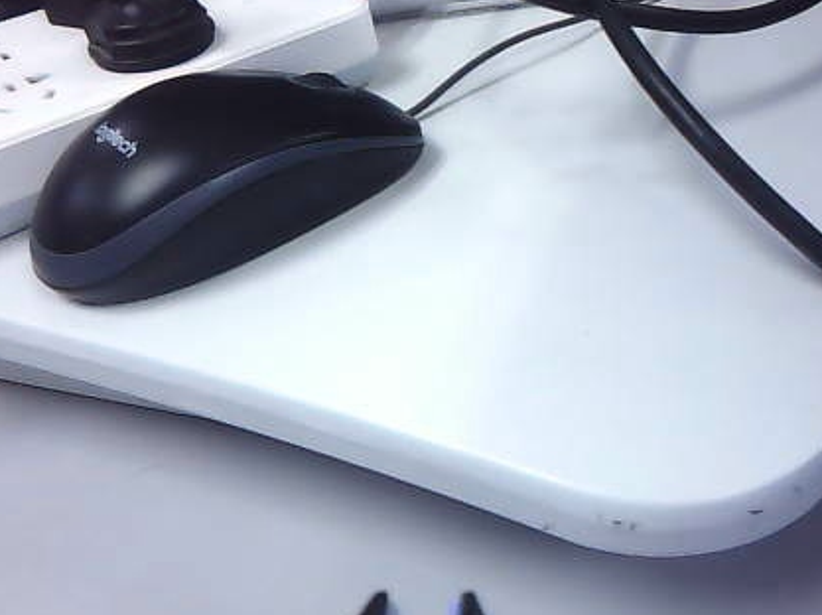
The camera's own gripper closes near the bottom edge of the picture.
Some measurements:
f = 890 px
### How far does the mouse lie from the point of view of this shot, in cm?
about 22.7cm

### Are you pointing at the mouse closely enough that the miss is under 5cm? Return a boolean.
false

